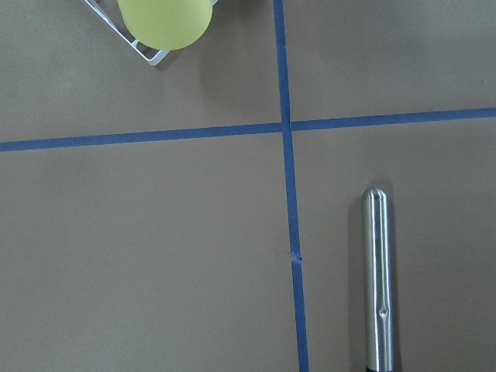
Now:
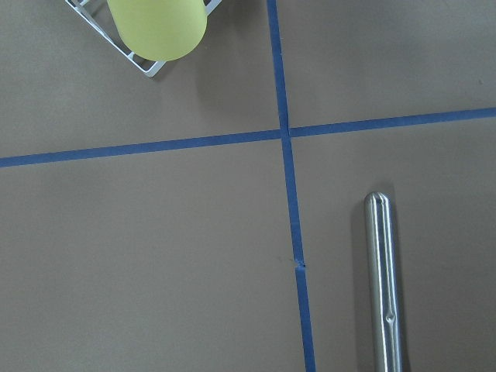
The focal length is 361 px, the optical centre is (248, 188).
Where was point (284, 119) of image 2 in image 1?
[286, 113]
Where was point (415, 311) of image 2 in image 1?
[408, 307]
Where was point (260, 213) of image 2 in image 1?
[258, 205]
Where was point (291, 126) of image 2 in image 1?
[292, 120]
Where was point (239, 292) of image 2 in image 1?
[236, 283]
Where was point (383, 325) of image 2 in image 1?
[376, 320]
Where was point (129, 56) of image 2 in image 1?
[133, 44]
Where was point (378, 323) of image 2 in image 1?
[371, 317]
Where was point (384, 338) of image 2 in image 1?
[377, 332]
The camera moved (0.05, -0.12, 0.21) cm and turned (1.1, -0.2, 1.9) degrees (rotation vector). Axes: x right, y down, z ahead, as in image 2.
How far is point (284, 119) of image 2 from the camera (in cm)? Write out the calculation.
Match in image 1: (286, 113)
Lens distortion: small
Corrected for the turn = (286, 113) rotated by (-1.1, 0.2, -1.9) degrees = (285, 119)
Disparity in x = 285 - 284 = 1 px, too small to triangulate
Estimated depth ≈ 37.6 cm
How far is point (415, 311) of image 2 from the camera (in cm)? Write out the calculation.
Match in image 1: (408, 307)
Lens distortion: small
Corrected for the turn = (408, 307) rotated by (-1.1, 0.2, -1.9) degrees = (415, 309)
Disparity in y = 309 - 311 = -2 px, too small to triangulate
Estimated depth ≈ 35.8 cm
